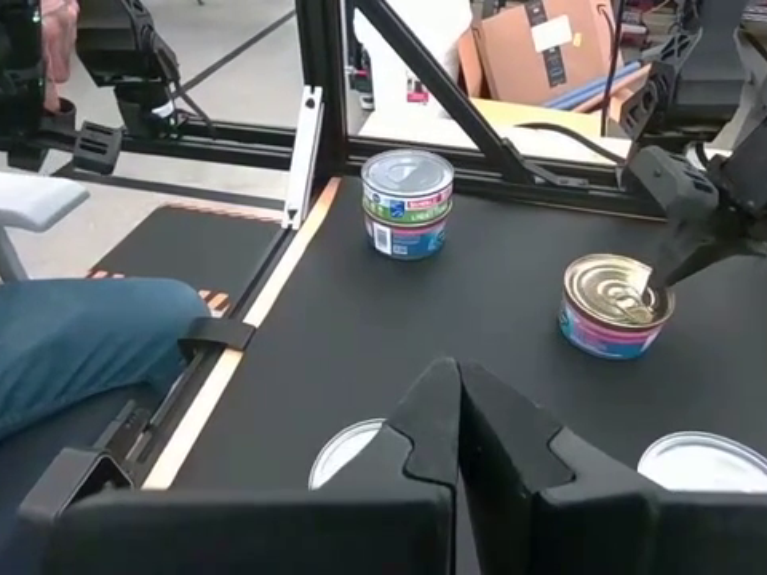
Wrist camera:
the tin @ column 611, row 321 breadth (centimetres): 8.1
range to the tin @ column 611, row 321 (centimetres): 39.4
